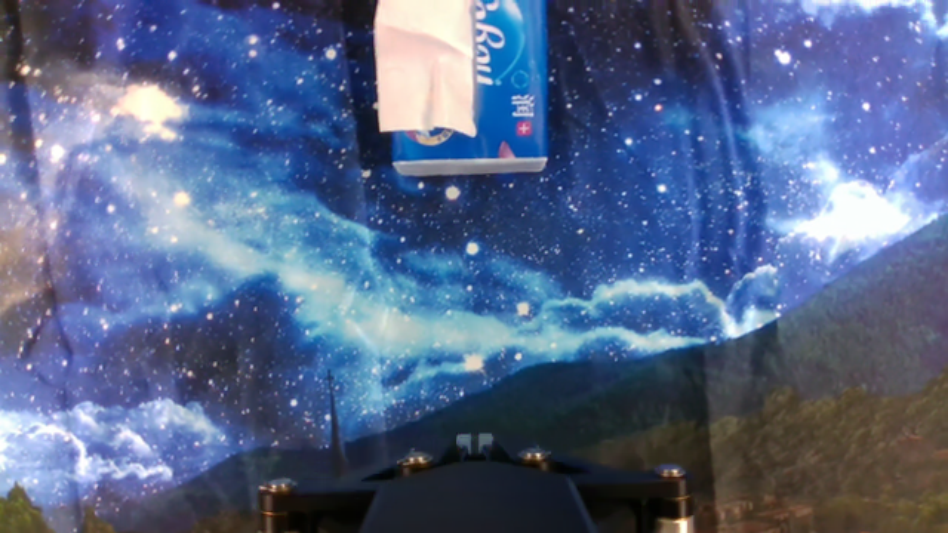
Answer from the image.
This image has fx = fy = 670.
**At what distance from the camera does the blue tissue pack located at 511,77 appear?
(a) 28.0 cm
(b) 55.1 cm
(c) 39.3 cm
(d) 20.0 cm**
(c) 39.3 cm

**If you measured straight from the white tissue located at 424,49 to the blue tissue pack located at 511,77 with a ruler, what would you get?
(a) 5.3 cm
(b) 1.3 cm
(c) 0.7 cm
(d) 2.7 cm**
(a) 5.3 cm

